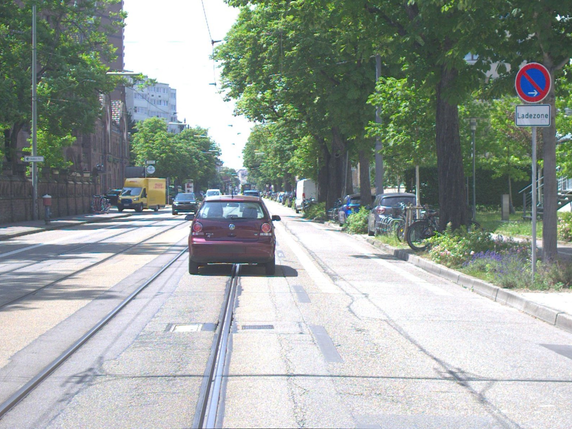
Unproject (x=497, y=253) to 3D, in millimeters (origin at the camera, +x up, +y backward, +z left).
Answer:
(-711, -22415, -3851)

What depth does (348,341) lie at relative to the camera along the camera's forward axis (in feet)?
41.3

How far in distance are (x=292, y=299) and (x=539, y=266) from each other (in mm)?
6125

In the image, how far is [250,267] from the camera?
2162cm

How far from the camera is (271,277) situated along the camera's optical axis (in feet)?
70.9

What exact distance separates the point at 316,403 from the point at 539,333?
5657 mm

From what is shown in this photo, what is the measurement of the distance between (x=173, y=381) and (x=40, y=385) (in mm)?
1061

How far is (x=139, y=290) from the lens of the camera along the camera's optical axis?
61.8 feet

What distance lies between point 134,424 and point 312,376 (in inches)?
95.1

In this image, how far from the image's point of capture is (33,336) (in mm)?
12800

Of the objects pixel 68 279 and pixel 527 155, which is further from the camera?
pixel 527 155

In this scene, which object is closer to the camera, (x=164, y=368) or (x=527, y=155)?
(x=164, y=368)

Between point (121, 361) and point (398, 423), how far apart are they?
140 inches

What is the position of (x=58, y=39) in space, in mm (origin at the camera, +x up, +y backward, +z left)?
(10373, -72952, 13610)

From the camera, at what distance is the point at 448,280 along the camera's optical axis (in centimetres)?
2182

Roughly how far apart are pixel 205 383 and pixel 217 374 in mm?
648

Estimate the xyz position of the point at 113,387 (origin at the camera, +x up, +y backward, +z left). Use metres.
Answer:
(-1.33, -9.43, 1.33)

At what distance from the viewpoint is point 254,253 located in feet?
71.2

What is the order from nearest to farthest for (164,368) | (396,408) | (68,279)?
(396,408), (164,368), (68,279)

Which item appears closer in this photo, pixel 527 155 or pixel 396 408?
pixel 396 408

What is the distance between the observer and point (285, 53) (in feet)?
157

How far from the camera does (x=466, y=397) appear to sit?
9.38 metres

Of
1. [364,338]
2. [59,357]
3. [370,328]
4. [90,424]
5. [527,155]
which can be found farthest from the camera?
[527,155]
